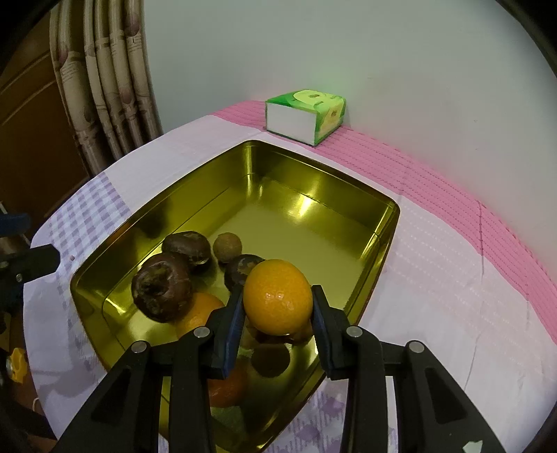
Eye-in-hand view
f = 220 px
Question: To reach the orange at (x=277, y=291), which way would the wrinkled dark brown fruit at (x=161, y=286) need to slide across the image, right or left?
Answer: Right.

Question: Does the orange at (x=277, y=291) measure under 0.073 metres across? Write 1 for yes and 0 for no.
Answer: 1

